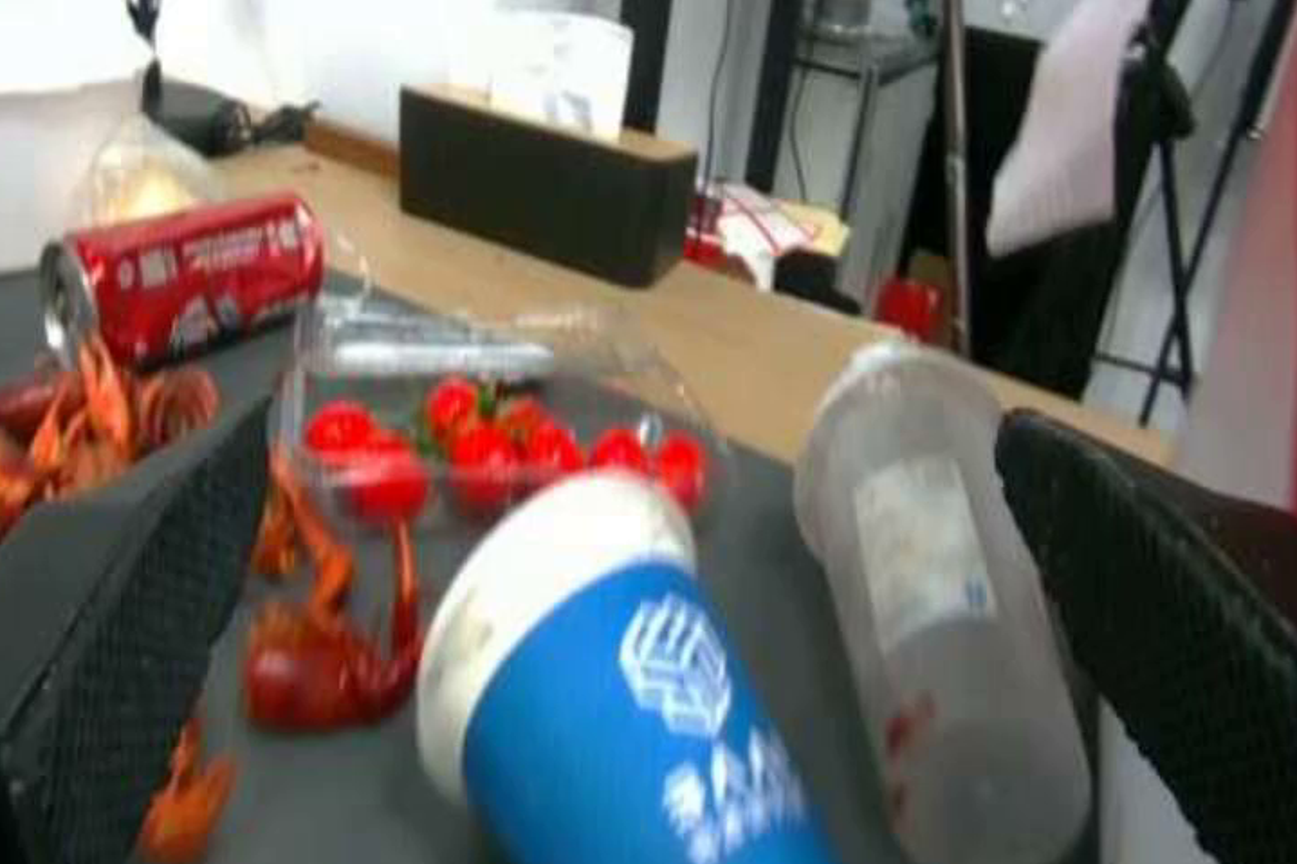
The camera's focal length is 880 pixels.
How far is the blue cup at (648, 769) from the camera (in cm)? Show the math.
Real span ≈ 7.1 cm
Opposite edges: (494, 841), (762, 716)
Span in pixels = √((762 - 494)² + (841 - 716)²) = 296 px
Distance = focal length · real span / span in pixels = 880 · 7.1 / 296 = 21.1 cm
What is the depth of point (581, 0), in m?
0.919
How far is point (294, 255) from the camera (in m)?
0.506
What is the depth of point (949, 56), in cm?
232.9
